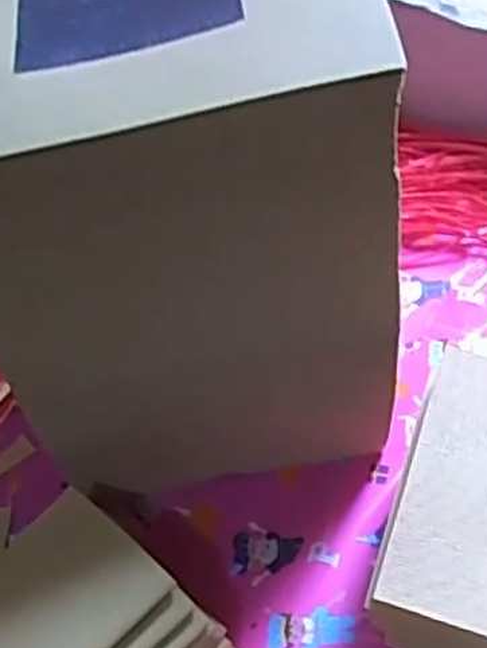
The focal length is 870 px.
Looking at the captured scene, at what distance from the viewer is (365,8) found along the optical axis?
389 millimetres

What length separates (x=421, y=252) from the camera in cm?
73.6

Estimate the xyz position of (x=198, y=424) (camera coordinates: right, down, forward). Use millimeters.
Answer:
(-29, 64, 552)

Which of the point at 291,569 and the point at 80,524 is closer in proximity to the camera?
the point at 80,524

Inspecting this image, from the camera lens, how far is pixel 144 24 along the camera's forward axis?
1.346 ft

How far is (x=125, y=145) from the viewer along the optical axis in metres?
0.381

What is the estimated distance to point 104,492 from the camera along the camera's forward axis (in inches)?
24.41

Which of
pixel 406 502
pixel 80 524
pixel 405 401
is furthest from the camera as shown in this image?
pixel 405 401

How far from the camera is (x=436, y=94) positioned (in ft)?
2.404

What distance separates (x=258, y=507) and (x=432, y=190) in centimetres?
31.3

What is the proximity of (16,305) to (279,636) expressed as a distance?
0.933 feet

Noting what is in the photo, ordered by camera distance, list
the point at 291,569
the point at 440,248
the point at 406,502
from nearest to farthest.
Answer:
the point at 406,502, the point at 291,569, the point at 440,248

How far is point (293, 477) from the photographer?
0.632 metres

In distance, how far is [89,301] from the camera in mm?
456

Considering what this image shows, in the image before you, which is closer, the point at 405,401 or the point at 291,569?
the point at 291,569

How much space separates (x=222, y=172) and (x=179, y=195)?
0.076ft

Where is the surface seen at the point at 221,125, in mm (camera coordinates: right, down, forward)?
(-9, -83, 378)

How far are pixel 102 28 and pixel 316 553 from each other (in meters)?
0.366

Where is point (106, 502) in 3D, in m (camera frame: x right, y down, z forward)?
(-0.098, 0.129, 0.623)

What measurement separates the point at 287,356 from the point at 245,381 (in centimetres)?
3.1

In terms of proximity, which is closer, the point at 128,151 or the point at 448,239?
the point at 128,151

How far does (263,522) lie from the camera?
61.7cm

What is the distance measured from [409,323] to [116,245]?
1.108 ft
